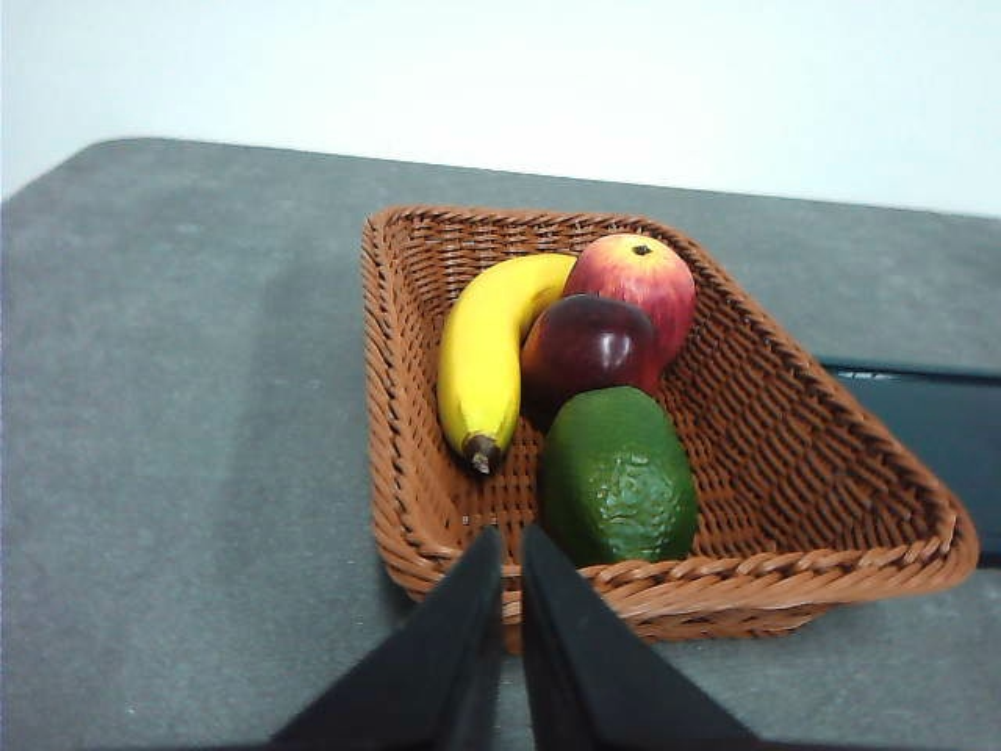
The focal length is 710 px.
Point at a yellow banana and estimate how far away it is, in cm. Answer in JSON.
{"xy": [487, 352], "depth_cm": 32.4}
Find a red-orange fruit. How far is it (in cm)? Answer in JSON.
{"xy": [634, 282], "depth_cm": 35.3}
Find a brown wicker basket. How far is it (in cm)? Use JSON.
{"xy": [782, 454], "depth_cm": 31.2}
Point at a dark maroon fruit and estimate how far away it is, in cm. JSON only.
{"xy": [590, 346], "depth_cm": 31.4}
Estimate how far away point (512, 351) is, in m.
0.33
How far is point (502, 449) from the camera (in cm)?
29.5
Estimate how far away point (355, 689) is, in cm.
7.5
